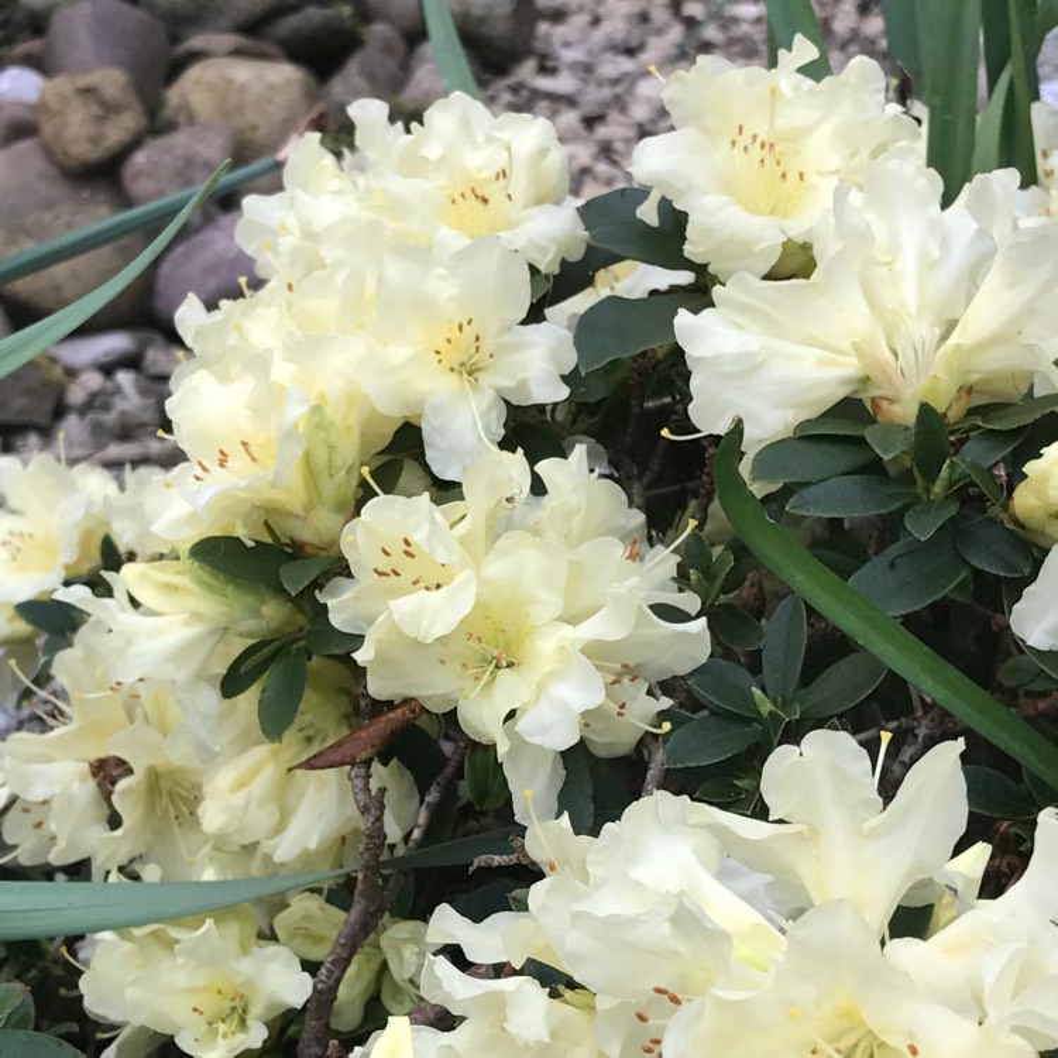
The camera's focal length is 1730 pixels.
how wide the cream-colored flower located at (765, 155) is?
It's about 1.8 in across.

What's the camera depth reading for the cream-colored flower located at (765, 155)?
It's about 11.4 in away.

